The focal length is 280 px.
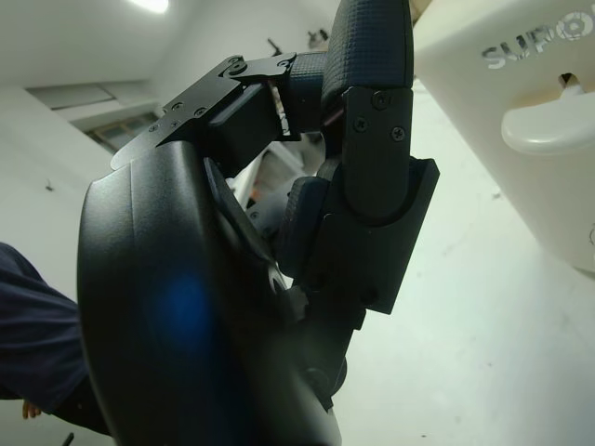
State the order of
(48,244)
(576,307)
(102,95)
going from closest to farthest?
(576,307)
(48,244)
(102,95)

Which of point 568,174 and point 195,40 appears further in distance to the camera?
point 195,40

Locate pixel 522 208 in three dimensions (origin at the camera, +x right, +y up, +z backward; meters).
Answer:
(0.132, 0.004, -0.156)

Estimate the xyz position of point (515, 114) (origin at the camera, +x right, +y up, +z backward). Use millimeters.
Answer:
(82, 37, -99)

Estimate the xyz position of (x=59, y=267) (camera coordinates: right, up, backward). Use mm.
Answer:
(-1943, -433, -2301)

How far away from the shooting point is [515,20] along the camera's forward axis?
0.083 m

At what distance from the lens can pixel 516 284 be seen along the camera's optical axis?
18.9cm

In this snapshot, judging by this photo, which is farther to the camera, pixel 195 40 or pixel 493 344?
pixel 195 40

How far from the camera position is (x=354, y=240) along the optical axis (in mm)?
72

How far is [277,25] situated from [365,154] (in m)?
4.049

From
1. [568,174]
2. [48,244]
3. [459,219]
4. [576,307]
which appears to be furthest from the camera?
[48,244]

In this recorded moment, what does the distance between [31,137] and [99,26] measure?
1.280 meters

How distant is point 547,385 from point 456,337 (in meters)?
0.056

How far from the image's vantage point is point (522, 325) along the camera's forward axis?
171 millimetres

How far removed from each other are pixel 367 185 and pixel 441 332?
0.192m

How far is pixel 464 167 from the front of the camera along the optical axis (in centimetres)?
30.0

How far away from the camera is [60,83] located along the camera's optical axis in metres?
3.047

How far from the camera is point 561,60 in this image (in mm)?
83

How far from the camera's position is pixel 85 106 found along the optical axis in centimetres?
323.6

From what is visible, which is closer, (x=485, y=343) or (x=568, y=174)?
(x=568, y=174)

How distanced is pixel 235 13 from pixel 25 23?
216.8 cm

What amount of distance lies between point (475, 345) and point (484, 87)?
0.165 m

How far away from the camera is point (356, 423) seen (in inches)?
8.30
